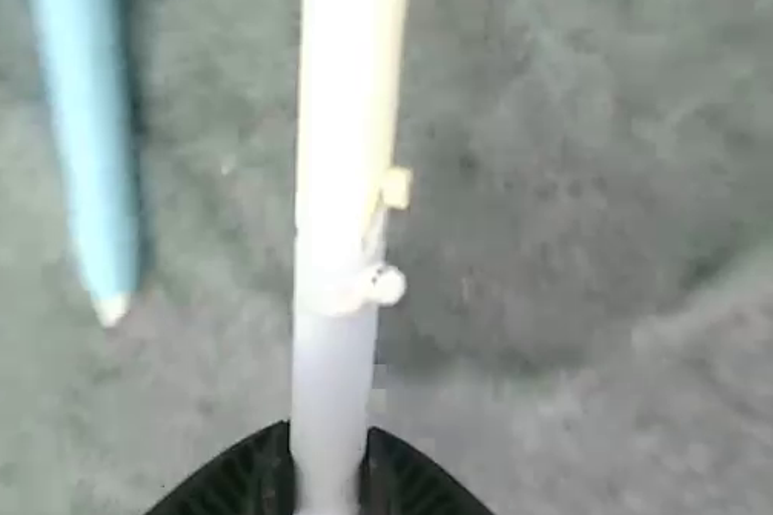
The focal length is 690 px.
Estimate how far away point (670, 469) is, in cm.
17.5
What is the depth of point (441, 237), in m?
0.149
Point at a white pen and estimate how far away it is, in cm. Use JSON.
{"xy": [348, 203], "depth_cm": 9.7}
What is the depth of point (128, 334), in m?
0.163
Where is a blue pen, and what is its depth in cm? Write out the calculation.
Pixel: (85, 125)
Opposite edges: (58, 150), (130, 138)
Apparent span = √((130 - 58)² + (150 - 138)²) = 73 px
Physical span ≈ 1.4 cm
Distance from the camera = focal length · physical span / apparent span = 690 · 1.4 / 73 = 13.2 cm
